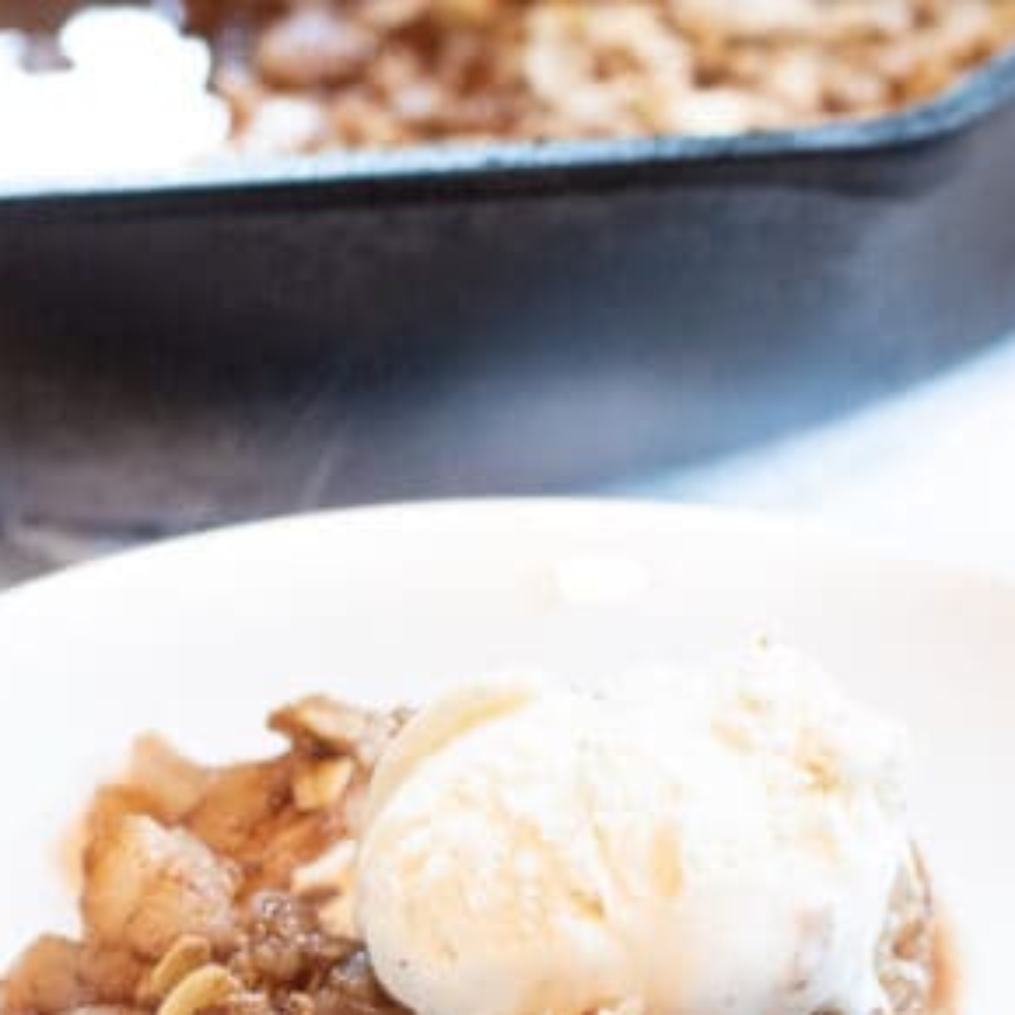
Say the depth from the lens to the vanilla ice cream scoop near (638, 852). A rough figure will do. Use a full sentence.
From where the picture was taken, the vanilla ice cream scoop near (638, 852) is about 42 centimeters away.

